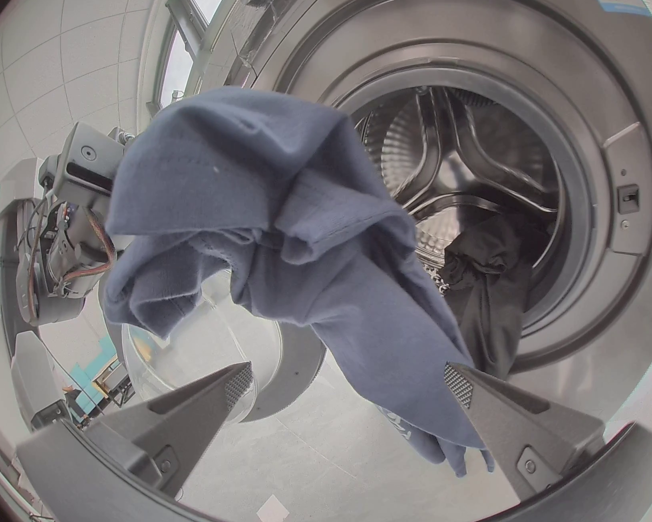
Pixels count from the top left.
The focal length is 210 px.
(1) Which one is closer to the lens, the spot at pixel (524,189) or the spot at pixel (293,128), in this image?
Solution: The spot at pixel (293,128)
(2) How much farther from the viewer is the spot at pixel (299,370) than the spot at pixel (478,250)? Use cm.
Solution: ~8.3 cm
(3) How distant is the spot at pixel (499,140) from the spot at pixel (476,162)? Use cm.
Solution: ~6.5 cm
